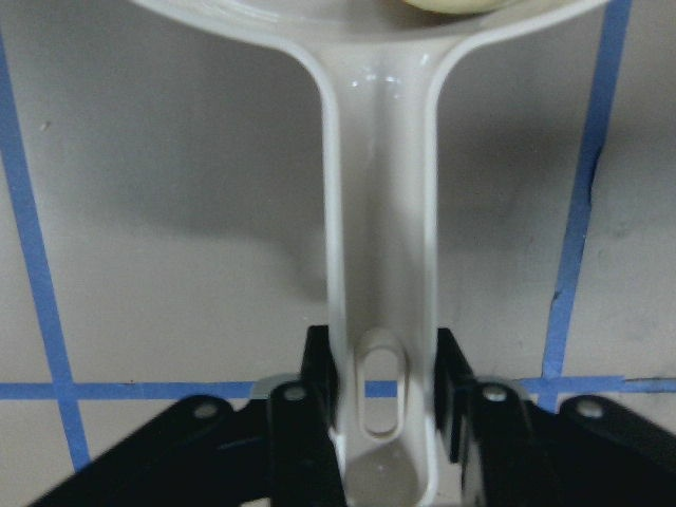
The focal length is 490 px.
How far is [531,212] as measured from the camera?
0.699 feet

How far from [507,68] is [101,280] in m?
0.194

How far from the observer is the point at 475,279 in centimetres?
22.0

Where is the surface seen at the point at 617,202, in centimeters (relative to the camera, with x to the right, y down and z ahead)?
(12.0, -2.2, 21.3)

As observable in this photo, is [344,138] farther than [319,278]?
No

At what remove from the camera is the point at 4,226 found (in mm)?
209

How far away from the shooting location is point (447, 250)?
21.7 centimetres

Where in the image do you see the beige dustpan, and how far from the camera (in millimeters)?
(380,210), 153 millimeters

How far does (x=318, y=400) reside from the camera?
4.14 inches

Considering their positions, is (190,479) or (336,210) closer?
(190,479)

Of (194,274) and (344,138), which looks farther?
(194,274)

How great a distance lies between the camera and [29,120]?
0.648 feet

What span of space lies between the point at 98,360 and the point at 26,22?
145mm

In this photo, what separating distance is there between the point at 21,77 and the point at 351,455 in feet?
0.626

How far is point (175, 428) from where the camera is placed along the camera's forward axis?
0.097 m

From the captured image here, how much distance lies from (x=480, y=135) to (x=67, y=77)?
0.168 m

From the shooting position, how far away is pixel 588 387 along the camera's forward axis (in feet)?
0.780

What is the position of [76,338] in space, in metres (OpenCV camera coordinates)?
(-0.121, 0.039, 0.222)
